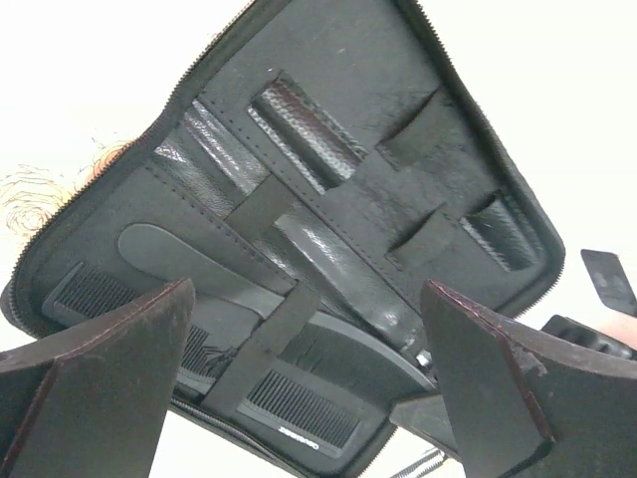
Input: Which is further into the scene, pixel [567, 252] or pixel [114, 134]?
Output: pixel [567, 252]
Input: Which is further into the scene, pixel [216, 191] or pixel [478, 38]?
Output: pixel [478, 38]
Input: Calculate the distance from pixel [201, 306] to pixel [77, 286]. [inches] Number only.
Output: 2.1
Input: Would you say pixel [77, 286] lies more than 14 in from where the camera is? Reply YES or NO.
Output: NO
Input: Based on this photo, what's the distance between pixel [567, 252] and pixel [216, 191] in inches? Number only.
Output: 10.3
